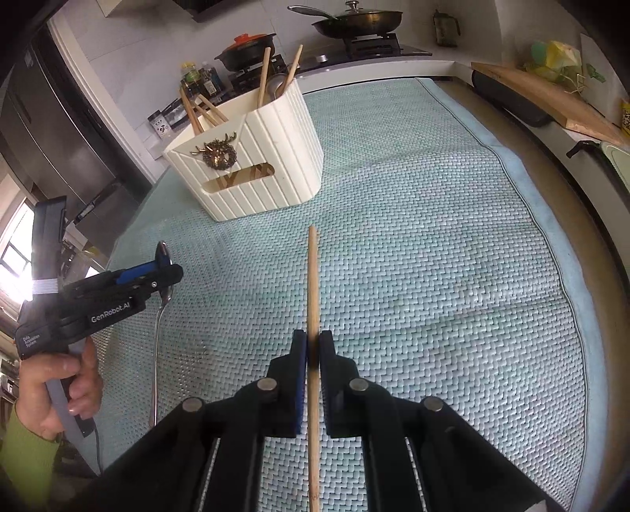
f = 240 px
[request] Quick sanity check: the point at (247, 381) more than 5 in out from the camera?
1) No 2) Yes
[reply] 2)
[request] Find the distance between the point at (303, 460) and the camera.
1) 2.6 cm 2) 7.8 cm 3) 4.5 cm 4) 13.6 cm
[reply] 4)
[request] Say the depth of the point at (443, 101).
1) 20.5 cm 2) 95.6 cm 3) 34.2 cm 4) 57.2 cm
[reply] 3)
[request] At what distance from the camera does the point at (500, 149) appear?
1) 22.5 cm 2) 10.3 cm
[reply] 1)
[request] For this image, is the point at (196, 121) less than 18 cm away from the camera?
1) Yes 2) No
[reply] 2)
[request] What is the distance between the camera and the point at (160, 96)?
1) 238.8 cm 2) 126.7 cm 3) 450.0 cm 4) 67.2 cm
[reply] 4)
